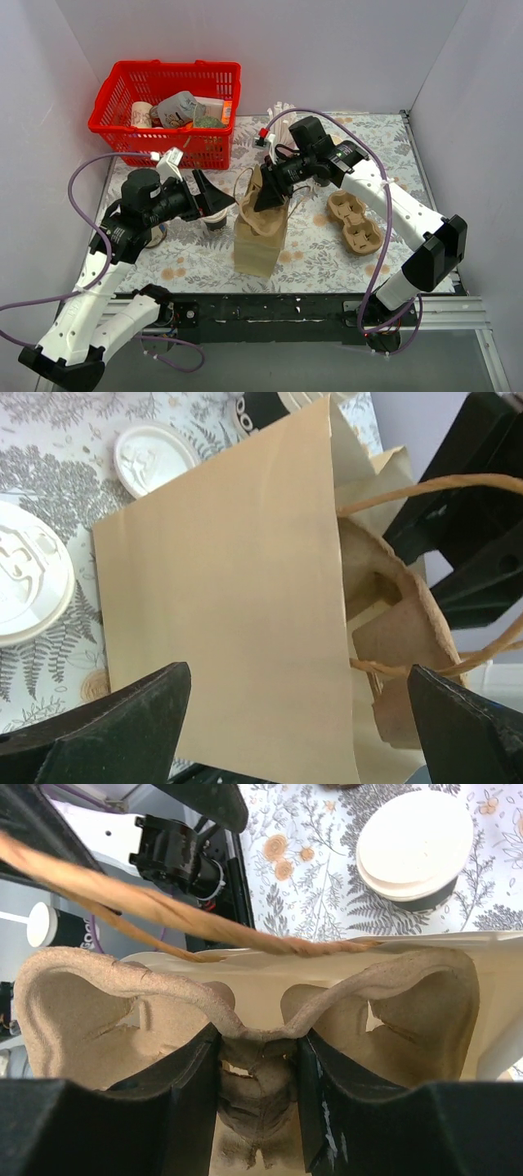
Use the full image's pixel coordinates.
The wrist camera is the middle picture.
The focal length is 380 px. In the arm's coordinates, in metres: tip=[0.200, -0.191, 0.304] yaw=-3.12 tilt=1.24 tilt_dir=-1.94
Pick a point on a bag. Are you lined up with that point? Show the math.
Bag: at (232, 603)
Going straight down, the gripper lands at: (70, 685)
Offset right in the image ≈ 0.030 m
Offset up in the image ≈ 0.047 m
Image right, in the arm's axes = (cos(yaw), sin(yaw)) = (cos(-3.12), sin(-3.12)) = (-1.000, -0.022)
Image up, in the arm's axes = (-sin(yaw), cos(yaw)) = (0.022, -1.000)
Move = offset right × image right + offset up × image up = 0.030 × (-1.000, -0.022) + 0.047 × (0.022, -1.000) = (-0.029, -0.048) m
Goal = tip + move = (0.200, -0.191) + (-0.029, -0.048) = (0.171, -0.239) m
Distance to move = √((-0.029)² + (-0.048)²) = 0.056 m
Lined up (within 0.02 m)? 0.056 ≥ 0.02, so no
